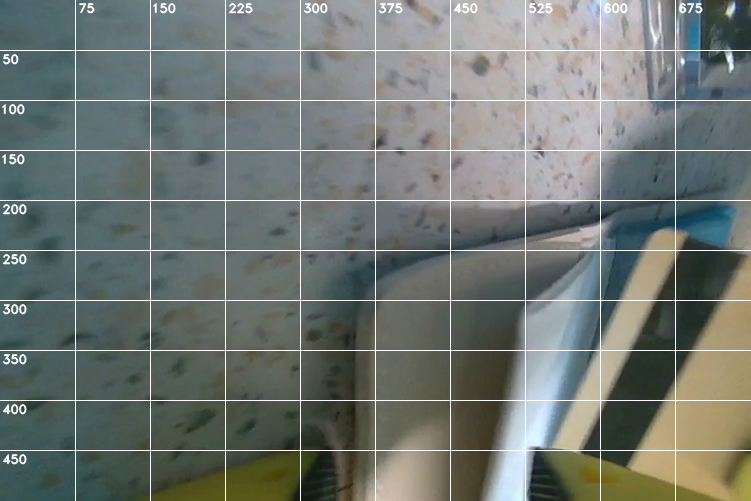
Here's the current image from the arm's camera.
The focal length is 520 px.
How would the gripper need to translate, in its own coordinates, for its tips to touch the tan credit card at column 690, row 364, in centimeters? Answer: right by 5.9, then up by 0.3, then forward by 3.1
